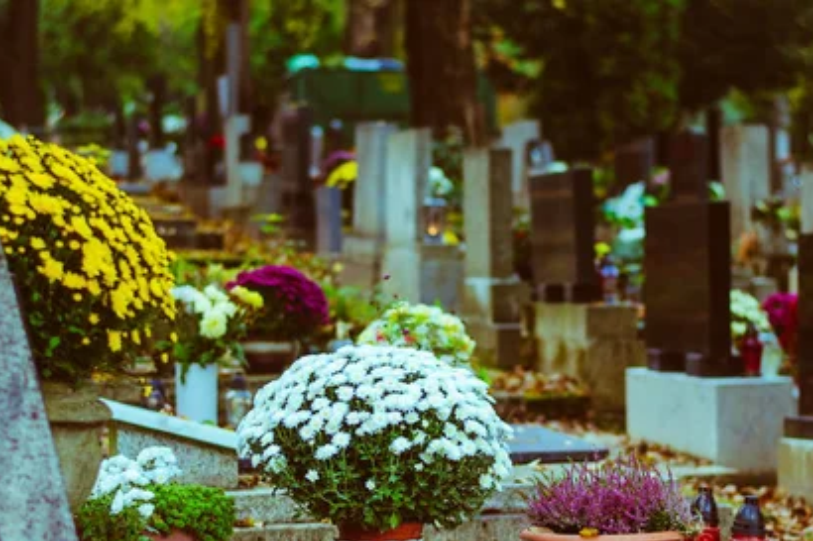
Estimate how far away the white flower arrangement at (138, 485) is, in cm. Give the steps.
Edge pixels: (97, 474), (180, 474)
Actual size: about 32.1 cm
Apparent size = 180 - 97 = 83 px
Focal length: about 2030 px
Distance from the camera = focal length * actual size / apparent size = 2030 * 32.1 / 83 = 785.1 cm
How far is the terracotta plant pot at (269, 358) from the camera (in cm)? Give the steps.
Edge pixels: (243, 356), (297, 356)
Actual size: about 37.1 cm
Apparent size = 297 - 243 = 54 px
Distance from the camera = focal length * actual size / apparent size = 2030 * 37.1 / 54 = 1394.7 cm
